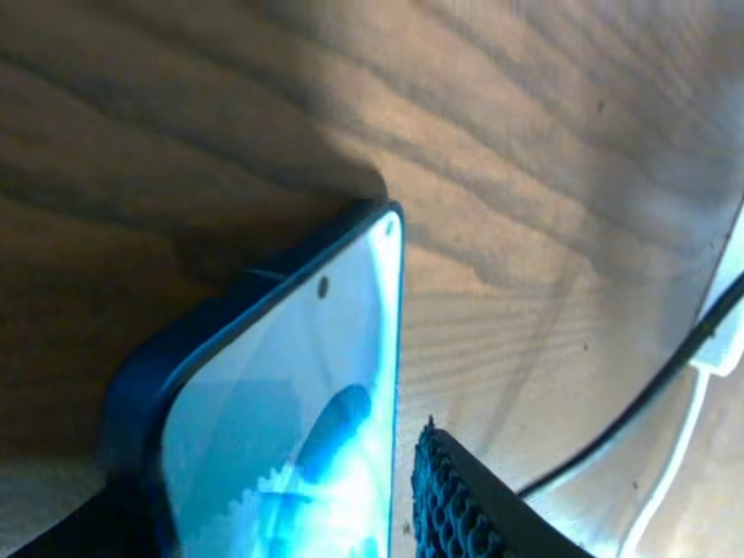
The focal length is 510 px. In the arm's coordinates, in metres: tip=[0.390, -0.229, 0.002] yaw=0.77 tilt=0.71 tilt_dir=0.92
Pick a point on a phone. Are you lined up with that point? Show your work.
Phone: at (250, 417)
Going straight down, the gripper lands at: (302, 457)
Gap right in the picture ≈ -0.012 m
Gap up in the picture ≈ 0.015 m
Picture right, in the arm's axes = (cos(yaw), sin(yaw)) = (cos(0.77), sin(0.77)) = (0.718, 0.696)
Picture up, in the arm's axes = (-sin(yaw), cos(yaw)) = (-0.696, 0.718)
Move = gap right × picture right + gap up × picture up = -0.012 × (0.718, 0.696) + 0.015 × (-0.696, 0.718) = (-0.019, 0.002) m
New position = tip + move = (0.390, -0.229) + (-0.019, 0.002) = (0.371, -0.227) m
Length of the move = √((-0.019)² + 0.002²) = 0.019 m
Lined up (within 0.02 m)? 0.019 < 0.02, so yes
